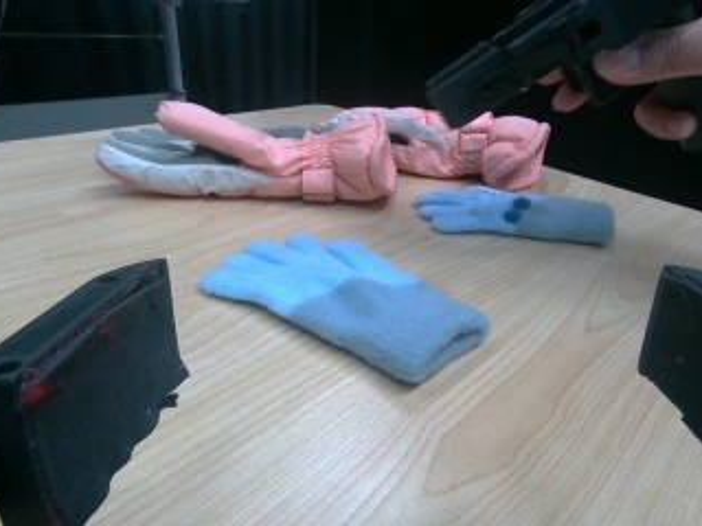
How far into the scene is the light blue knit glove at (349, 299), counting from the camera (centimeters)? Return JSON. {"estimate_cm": 21.4}
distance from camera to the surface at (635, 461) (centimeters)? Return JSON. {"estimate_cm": 16.0}
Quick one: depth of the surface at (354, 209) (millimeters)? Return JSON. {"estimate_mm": 340}
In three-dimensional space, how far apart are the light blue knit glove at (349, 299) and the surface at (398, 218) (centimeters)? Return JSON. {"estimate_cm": 13.2}
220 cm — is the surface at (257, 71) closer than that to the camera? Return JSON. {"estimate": true}
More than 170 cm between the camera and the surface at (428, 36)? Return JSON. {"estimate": false}
